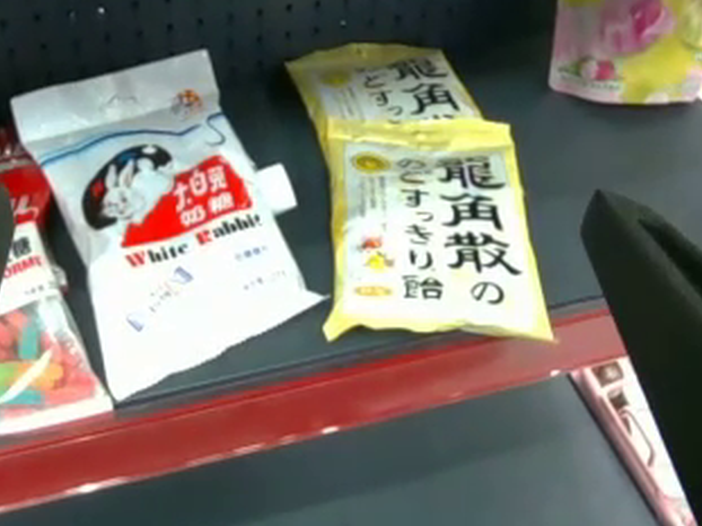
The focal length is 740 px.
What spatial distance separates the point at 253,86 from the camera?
603 millimetres

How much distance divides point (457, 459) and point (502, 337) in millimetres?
417

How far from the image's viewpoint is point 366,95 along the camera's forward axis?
1.899 ft

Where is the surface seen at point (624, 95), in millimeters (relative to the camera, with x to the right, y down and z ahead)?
(214, -133, 619)

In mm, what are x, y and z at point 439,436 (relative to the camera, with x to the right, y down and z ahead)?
(95, 195, 853)

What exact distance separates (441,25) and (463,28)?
0.023 m

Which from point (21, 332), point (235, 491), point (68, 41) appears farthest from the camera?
point (235, 491)

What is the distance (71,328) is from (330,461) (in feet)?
1.541

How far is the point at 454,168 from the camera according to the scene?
525 millimetres

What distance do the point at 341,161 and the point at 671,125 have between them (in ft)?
0.921

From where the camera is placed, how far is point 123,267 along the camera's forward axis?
1.392 ft

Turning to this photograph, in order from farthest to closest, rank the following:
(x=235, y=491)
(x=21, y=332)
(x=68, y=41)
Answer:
(x=235, y=491), (x=68, y=41), (x=21, y=332)

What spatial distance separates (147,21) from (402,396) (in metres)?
0.335

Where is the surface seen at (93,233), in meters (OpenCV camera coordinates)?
(-0.156, -0.017, 0.430)

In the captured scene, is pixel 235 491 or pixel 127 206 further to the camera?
pixel 235 491

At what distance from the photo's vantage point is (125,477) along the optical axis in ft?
1.358

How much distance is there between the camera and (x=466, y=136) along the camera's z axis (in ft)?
1.827

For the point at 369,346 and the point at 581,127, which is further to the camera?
the point at 581,127

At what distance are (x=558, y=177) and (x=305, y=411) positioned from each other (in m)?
0.267

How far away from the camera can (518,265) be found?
0.473 metres

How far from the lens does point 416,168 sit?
0.523m

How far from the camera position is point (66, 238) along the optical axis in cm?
45.6
